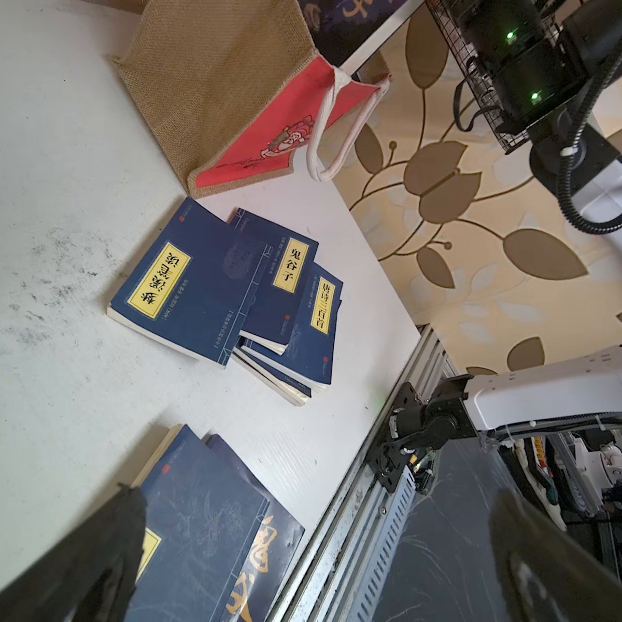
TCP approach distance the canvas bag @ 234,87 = 15.3 in
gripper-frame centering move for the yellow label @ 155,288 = left by 6.8 in, then down by 2.4 in
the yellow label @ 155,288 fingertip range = 13.1 in
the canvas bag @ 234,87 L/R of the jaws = left
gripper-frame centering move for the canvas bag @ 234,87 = left by 3.7 in, then up by 4.8 in
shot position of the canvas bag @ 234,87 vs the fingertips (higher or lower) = higher
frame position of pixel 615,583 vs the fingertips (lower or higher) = lower
